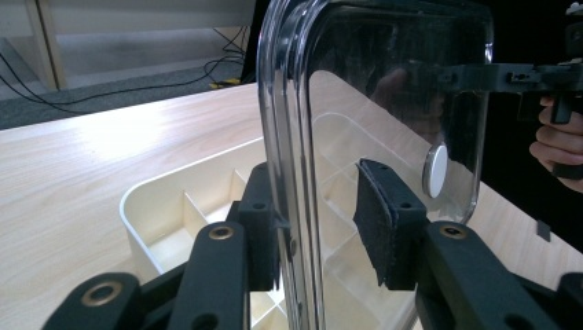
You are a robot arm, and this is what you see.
The photo places the point at (145, 116) at a depth of 397 mm.
The photo places the point at (283, 29) at a depth of 73 mm.
The photo places the point at (260, 206) at a depth of 79 mm.
The photo places the point at (285, 253) at a depth of 85 mm.
The photo places the point at (173, 62) at a depth of 1751 mm.
